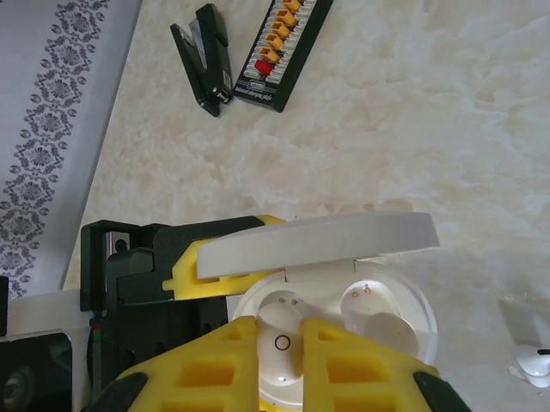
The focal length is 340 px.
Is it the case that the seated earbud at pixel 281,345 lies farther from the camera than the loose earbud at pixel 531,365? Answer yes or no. No.
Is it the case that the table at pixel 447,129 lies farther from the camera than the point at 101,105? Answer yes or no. No.
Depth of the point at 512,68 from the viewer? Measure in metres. 0.237m.
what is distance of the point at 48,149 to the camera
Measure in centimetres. 57.1cm.
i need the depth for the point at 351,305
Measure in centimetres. 9.9cm.
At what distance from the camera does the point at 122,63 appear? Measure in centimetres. 64.0cm.
